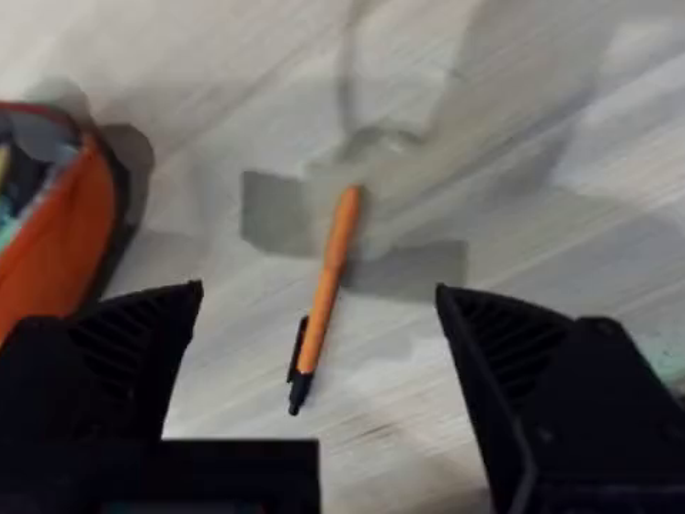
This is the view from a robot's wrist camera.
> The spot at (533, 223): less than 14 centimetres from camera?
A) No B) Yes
A)
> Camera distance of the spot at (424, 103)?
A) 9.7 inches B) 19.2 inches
A)
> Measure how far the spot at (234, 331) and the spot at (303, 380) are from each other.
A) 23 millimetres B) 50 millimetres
B)
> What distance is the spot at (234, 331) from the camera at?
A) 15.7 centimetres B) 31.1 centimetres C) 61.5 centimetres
B)
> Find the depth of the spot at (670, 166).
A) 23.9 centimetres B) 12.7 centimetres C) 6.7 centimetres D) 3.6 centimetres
A)
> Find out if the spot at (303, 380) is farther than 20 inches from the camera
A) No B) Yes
A)
